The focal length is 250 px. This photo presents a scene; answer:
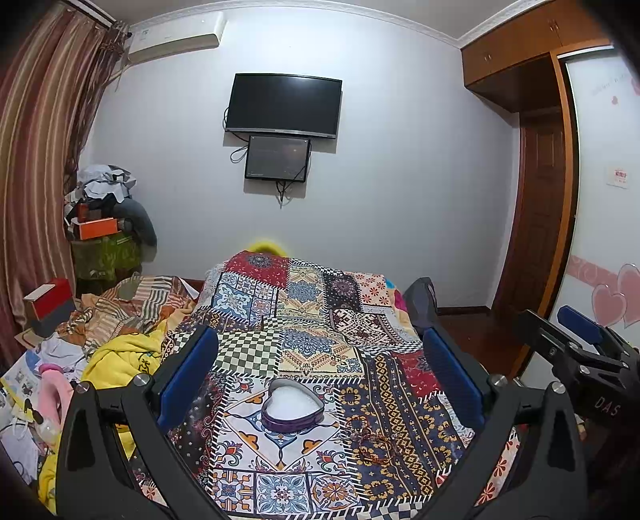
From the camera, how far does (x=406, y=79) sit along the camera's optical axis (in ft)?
4.581

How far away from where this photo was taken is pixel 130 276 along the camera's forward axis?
4.461 feet

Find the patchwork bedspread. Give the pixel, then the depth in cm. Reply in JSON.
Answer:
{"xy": [308, 344], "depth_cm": 50.6}

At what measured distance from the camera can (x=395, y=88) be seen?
1.415m

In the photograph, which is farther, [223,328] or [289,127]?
[289,127]

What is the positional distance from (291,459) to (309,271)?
779 mm

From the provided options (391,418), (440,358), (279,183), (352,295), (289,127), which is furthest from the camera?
(279,183)

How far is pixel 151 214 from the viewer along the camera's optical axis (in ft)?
4.837

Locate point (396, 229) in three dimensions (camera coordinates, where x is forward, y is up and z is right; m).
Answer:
(1.711, 0.205, 0.544)

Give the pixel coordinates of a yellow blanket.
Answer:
[116, 356]

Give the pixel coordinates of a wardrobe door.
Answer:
[604, 248]

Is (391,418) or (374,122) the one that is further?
(374,122)

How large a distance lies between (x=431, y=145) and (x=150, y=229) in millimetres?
2121

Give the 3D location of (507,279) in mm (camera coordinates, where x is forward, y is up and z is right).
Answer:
(1729, -189, 1661)

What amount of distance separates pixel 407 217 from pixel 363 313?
1.076 meters

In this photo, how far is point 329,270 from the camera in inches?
42.35

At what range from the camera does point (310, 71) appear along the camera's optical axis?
1334 millimetres

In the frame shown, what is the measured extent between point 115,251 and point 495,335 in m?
2.942

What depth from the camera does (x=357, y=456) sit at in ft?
0.875

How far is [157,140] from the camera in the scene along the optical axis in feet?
4.376
